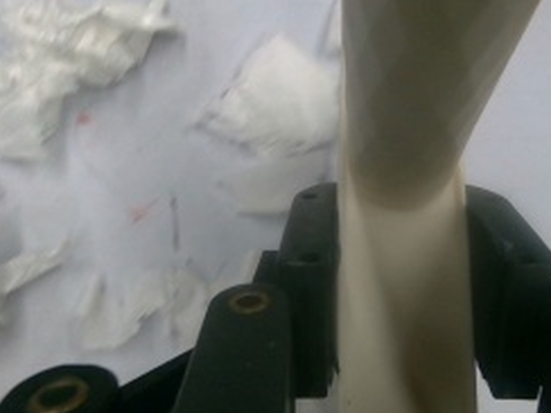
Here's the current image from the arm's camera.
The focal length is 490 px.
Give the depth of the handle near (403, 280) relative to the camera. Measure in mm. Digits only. 87
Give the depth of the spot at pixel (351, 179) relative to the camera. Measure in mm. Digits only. 99
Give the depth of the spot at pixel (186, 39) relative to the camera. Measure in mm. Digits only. 228
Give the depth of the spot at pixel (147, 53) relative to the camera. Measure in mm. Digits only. 221
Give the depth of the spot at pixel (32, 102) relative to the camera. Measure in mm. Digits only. 200
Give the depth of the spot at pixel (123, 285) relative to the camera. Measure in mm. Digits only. 180
